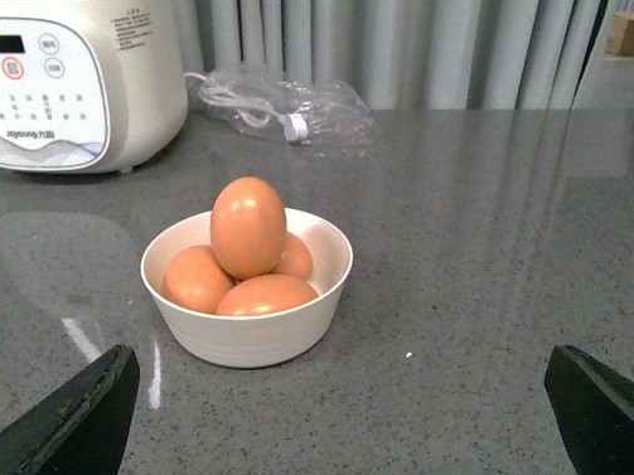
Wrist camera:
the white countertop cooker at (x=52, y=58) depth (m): 0.407
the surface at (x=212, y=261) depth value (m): 0.286
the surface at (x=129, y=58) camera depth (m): 0.437
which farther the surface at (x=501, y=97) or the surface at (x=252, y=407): surface at (x=501, y=97)
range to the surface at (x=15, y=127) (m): 0.437
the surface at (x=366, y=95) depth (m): 0.735
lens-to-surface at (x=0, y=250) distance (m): 0.374
